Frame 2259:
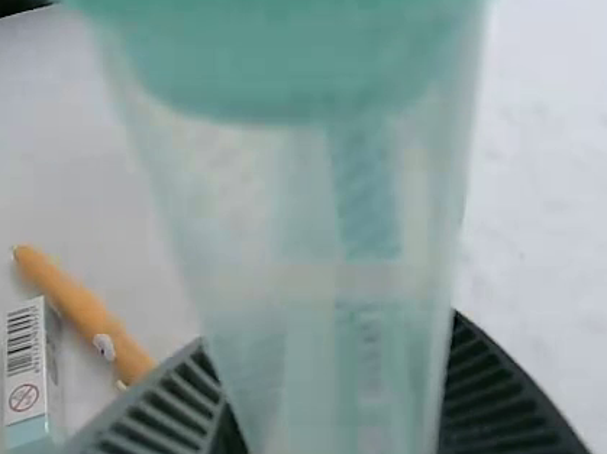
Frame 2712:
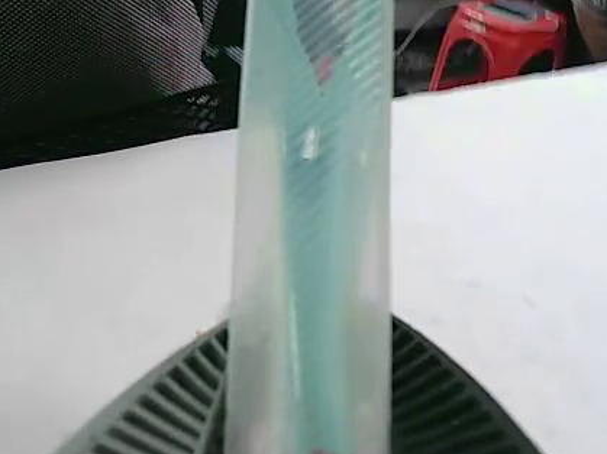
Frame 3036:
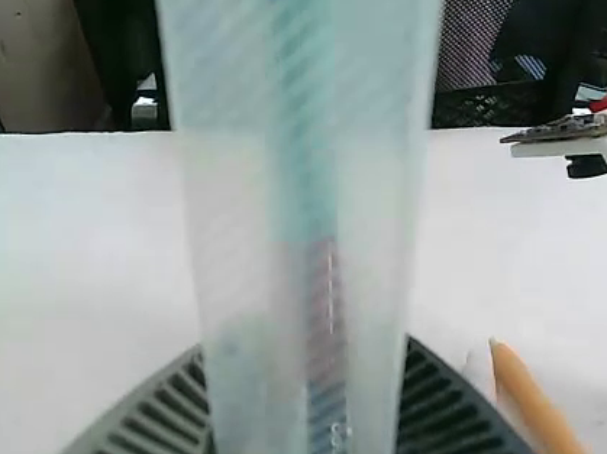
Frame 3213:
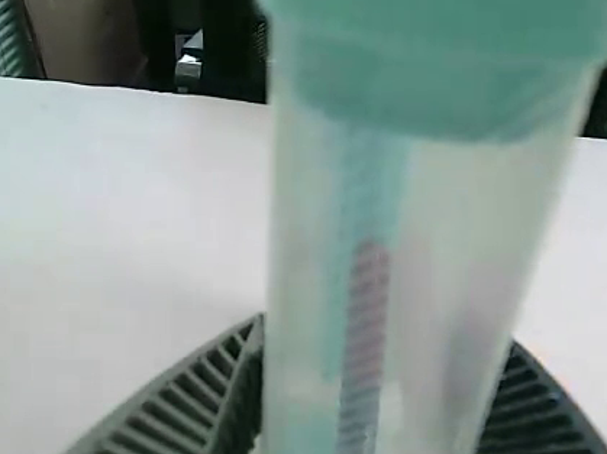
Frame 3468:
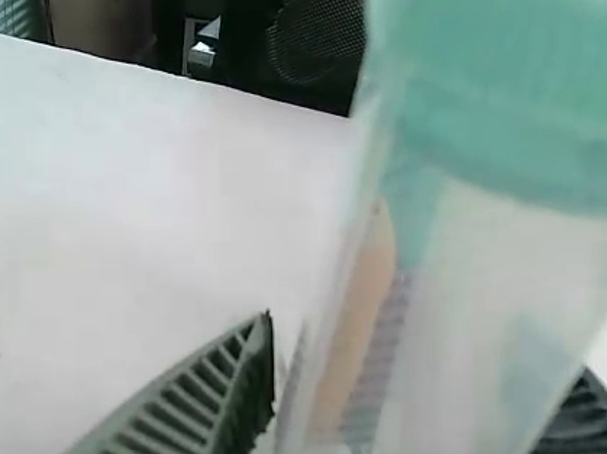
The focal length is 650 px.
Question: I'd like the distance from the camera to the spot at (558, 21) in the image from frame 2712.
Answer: 67.0 inches.

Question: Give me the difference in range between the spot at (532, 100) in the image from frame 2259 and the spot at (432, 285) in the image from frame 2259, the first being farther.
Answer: 3.7 inches.

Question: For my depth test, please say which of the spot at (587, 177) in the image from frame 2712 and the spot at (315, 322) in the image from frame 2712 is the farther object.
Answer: The spot at (587, 177) in the image from frame 2712.

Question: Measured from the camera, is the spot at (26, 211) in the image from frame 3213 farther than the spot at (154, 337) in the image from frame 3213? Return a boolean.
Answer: True

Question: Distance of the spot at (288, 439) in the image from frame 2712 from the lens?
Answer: 5.3 inches.

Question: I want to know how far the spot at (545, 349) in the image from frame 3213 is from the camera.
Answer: 12.1 inches.

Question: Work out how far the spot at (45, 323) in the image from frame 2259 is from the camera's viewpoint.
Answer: 10.3 inches.

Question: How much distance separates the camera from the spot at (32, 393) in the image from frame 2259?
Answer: 9.4 inches.

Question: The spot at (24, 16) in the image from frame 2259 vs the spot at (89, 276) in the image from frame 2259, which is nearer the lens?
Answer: The spot at (89, 276) in the image from frame 2259.

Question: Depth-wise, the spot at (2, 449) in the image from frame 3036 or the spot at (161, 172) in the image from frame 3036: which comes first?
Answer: The spot at (2, 449) in the image from frame 3036.

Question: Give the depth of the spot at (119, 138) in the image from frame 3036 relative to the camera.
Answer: 17.7 inches.

